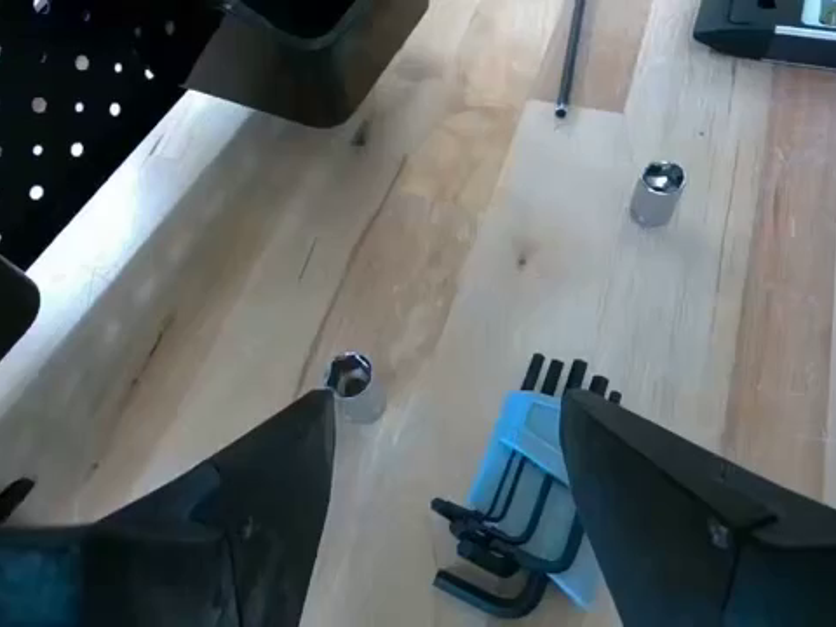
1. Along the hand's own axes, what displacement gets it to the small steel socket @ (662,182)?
Right by 8.6 centimeters, up by 3.2 centimeters and forward by 11.9 centimeters
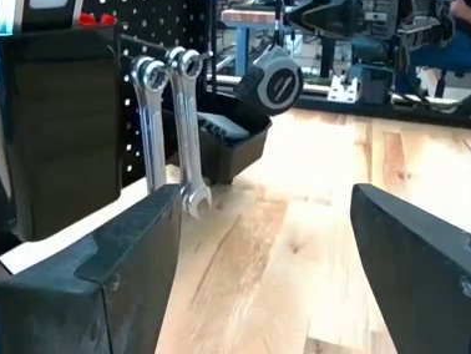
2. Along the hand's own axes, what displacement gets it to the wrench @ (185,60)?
Left by 4.9 centimeters, up by 0.3 centimeters and forward by 20.8 centimeters
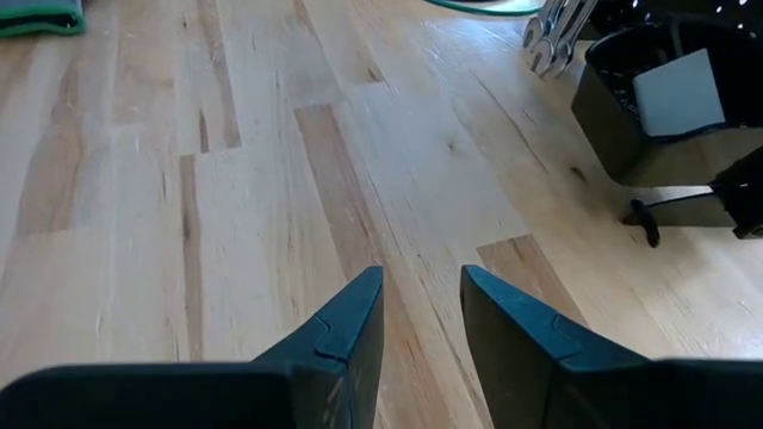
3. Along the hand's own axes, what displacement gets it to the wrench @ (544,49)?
Right by 11.6 centimeters, up by 7.3 centimeters and forward by 24.5 centimeters
